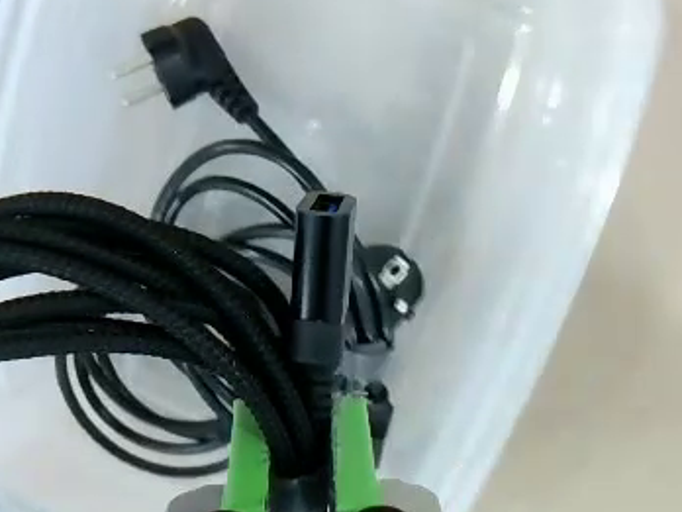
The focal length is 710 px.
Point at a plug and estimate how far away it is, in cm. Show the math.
Location: (191, 63)
Edges: (184, 104), (198, 18)
Size in the image = √((198 - 184)² + (104 - 18)²) = 87 px
Actual size ≈ 3.8 cm
Depth = focal length × actual size / size in the image = 710 × 3.8 / 87 = 31.0 cm
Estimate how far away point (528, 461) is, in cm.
36.8
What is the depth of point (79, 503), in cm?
34.5
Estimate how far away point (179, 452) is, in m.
0.355
